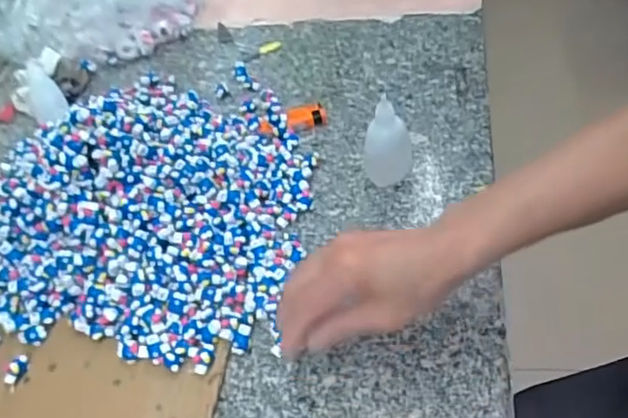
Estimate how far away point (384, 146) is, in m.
0.498
